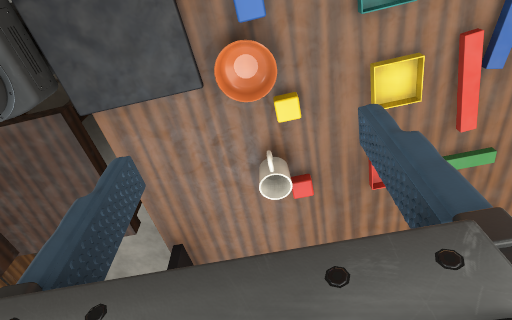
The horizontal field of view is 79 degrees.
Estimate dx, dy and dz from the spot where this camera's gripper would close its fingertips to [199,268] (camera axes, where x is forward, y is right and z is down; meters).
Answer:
(-0.085, -0.007, 0.030)

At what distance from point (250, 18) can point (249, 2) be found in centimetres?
2.6

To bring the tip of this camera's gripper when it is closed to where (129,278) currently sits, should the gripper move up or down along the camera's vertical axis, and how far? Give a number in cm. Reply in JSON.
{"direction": "down", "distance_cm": 3.3}

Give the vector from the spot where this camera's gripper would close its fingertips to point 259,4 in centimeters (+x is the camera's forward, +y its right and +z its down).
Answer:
(39.0, 1.2, -26.5)

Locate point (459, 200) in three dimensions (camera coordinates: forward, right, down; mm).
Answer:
(84, 55, 11)

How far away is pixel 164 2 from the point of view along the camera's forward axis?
555mm

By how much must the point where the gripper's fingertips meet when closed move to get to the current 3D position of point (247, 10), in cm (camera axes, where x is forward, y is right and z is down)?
(39.5, -0.9, -25.7)

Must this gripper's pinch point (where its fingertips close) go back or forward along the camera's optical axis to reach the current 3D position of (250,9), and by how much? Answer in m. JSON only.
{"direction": "forward", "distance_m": 0.394}

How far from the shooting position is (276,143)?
2.416 ft

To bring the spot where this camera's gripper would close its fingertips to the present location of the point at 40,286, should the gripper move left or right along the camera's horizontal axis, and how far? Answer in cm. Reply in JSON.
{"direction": "left", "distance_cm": 5.8}

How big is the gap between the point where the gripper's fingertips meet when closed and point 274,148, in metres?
0.59

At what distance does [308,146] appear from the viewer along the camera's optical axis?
74.3 centimetres

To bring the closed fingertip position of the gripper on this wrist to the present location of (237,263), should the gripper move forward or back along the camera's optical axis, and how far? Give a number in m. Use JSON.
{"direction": "back", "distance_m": 0.086}

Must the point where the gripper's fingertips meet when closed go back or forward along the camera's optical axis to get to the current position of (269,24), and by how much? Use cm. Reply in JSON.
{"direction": "forward", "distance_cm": 43.8}

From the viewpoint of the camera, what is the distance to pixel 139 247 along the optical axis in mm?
2053

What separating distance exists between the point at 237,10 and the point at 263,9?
46mm

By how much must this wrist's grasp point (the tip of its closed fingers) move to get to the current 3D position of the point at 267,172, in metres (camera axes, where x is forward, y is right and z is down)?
(0.550, 0.032, 0.034)

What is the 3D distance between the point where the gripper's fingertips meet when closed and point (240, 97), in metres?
0.49

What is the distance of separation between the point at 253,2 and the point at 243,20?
0.03 meters

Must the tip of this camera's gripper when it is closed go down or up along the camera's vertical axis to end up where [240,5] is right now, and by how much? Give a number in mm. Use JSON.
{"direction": "up", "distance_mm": 263}
